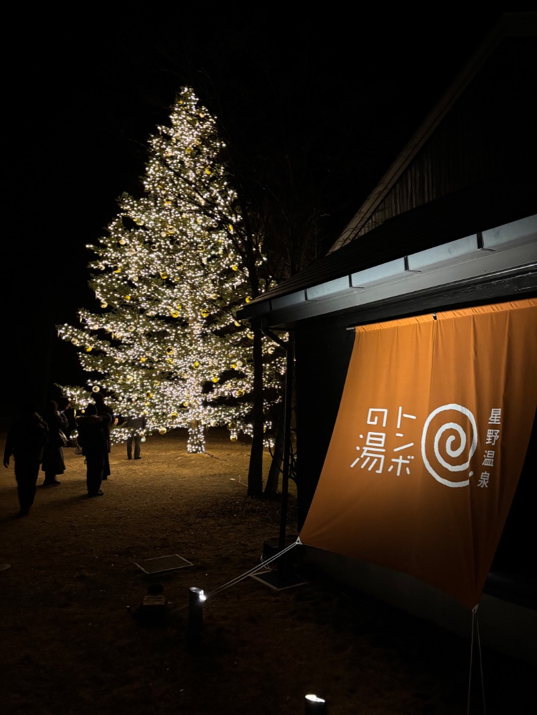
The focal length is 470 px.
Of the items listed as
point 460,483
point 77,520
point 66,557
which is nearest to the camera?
point 460,483

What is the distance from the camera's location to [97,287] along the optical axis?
13.9m

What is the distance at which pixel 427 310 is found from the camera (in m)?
4.48

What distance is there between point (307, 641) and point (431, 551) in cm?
157

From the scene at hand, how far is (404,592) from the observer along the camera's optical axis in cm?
462

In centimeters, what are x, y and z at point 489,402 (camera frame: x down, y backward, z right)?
(33, -341, 161)

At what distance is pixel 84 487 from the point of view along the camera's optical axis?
35.4 ft

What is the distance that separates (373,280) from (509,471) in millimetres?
1939

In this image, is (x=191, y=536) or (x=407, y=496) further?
(x=191, y=536)

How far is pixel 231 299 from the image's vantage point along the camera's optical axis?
41.7 feet

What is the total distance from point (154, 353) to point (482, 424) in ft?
38.0

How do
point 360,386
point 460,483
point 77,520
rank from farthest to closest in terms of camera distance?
1. point 77,520
2. point 360,386
3. point 460,483

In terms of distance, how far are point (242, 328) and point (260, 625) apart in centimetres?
912

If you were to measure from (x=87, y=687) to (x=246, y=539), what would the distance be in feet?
12.5

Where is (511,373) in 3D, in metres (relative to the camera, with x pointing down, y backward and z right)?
(0.12, -3.32, 1.73)

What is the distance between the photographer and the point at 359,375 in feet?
15.0

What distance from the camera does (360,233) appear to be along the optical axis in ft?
32.7

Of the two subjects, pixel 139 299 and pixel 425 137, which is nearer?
pixel 425 137

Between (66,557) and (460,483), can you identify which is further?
(66,557)

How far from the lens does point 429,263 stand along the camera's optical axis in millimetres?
3639

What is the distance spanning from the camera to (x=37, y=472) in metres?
8.54

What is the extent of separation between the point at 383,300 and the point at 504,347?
5.49ft

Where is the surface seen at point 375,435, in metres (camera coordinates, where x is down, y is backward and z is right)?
(0.71, -4.23, 0.97)
